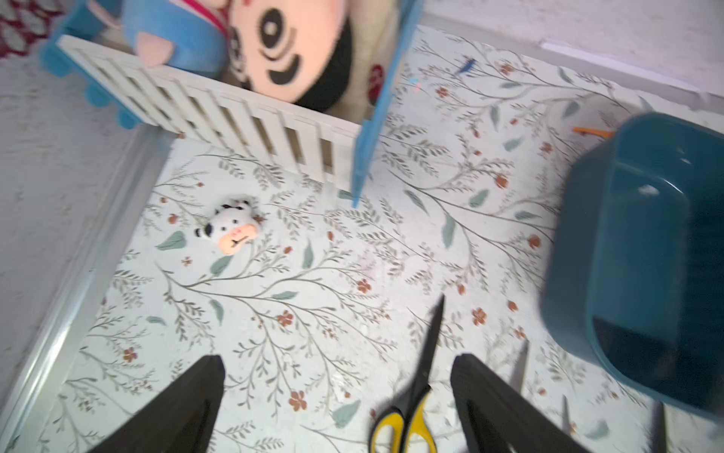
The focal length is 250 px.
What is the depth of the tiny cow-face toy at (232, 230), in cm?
23.8
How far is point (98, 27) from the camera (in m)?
0.245
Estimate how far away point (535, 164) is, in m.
0.290
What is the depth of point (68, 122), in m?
0.283
